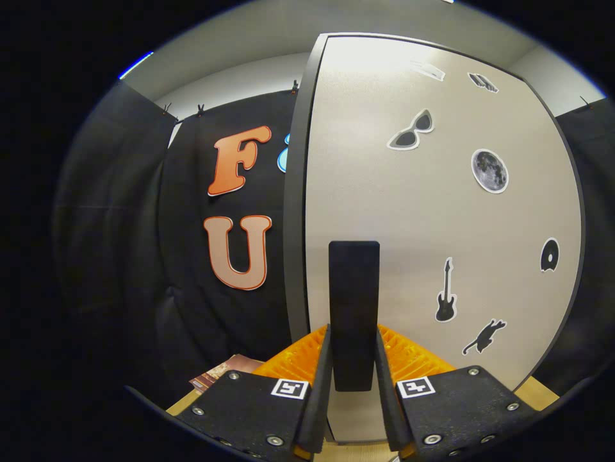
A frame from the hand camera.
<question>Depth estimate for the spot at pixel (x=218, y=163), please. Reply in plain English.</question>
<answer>The z-distance from the camera to the spot at pixel (x=218, y=163) is 79.4 cm.</answer>
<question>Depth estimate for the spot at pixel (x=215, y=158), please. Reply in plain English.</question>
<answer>The z-distance from the camera to the spot at pixel (x=215, y=158) is 80.1 cm.</answer>
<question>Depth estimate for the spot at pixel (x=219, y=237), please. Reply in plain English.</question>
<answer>The z-distance from the camera to the spot at pixel (x=219, y=237) is 77.0 cm.</answer>
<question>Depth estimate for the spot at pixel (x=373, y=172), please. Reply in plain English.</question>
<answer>The z-distance from the camera to the spot at pixel (x=373, y=172) is 15.1 cm.</answer>
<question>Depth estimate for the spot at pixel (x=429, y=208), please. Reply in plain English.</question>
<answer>The z-distance from the camera to the spot at pixel (x=429, y=208) is 14.0 cm.</answer>
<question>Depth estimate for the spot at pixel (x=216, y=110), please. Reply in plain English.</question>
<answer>The z-distance from the camera to the spot at pixel (x=216, y=110) is 83.8 cm.</answer>
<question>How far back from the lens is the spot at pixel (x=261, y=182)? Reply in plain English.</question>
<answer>The camera is separated from the spot at pixel (x=261, y=182) by 73.9 cm.</answer>
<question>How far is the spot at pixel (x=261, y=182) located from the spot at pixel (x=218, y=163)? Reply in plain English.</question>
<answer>The distance from the spot at pixel (x=261, y=182) to the spot at pixel (x=218, y=163) is 25.4 cm.</answer>
